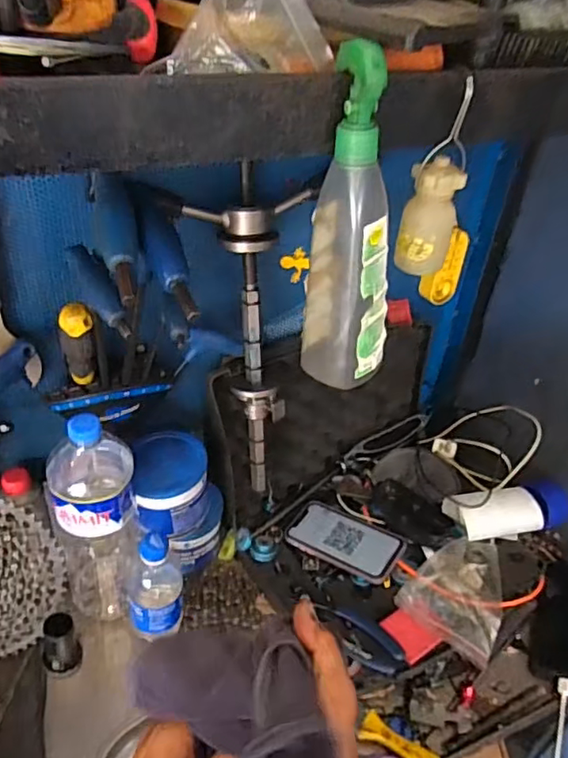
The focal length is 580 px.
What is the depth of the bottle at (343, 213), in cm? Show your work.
Edge pixels: (369, 40), (339, 388)
Physical size across the line of sight ≈ 24.6 cm
Apparent size = √((369 − 339)² + (388 − 40)²) = 349 px
Depth = focal length × physical size ÷ apparent size = 580 × 24.6 ÷ 349 = 40.9 cm
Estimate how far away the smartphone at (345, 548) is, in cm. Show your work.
Edge pixels: (297, 519), (394, 565)
Physical size across the line of sight ≈ 14.3 cm
Apparent size = √((394 − 297)² + (565 − 519)²) = 107 px
Depth = focal length × physical size ÷ apparent size = 580 × 14.3 ÷ 107 = 77.5 cm
